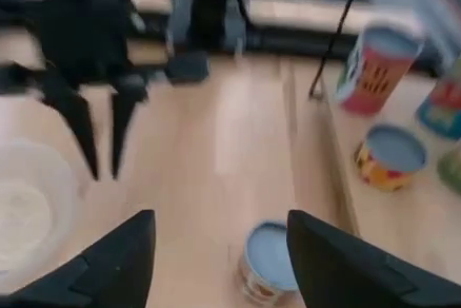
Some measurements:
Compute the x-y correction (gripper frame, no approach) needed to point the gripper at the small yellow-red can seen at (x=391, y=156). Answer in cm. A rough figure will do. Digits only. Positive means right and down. 18, 5
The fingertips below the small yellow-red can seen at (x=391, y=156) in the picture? yes
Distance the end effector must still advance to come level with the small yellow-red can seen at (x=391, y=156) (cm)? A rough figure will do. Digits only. 23
